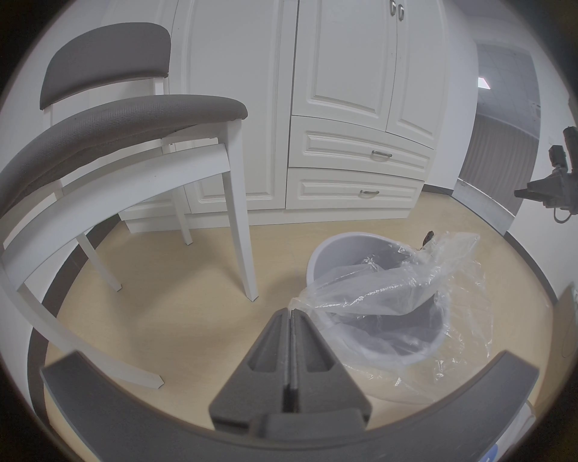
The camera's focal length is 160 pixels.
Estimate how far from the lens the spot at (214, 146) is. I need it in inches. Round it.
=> approximately 7in
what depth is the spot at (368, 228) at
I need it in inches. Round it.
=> approximately 29in
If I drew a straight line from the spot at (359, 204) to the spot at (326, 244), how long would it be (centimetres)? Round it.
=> approximately 56cm
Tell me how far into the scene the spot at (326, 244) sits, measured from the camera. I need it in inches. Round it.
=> approximately 10in
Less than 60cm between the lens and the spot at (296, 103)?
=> yes
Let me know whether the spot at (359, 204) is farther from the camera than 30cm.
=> yes
